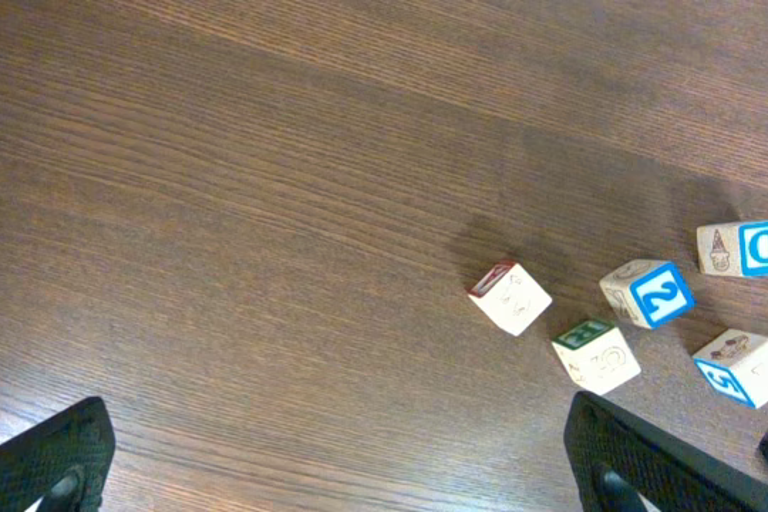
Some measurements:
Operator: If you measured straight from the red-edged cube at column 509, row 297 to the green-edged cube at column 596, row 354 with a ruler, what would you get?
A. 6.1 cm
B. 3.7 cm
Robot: A
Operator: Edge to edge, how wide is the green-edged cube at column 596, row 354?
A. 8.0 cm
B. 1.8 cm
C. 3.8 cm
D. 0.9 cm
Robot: C
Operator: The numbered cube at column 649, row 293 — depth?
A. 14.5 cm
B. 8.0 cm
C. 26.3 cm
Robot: C
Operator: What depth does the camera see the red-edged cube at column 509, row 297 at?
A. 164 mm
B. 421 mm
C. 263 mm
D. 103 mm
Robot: C
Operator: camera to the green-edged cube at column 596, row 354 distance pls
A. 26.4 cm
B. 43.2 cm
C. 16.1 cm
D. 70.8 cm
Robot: A
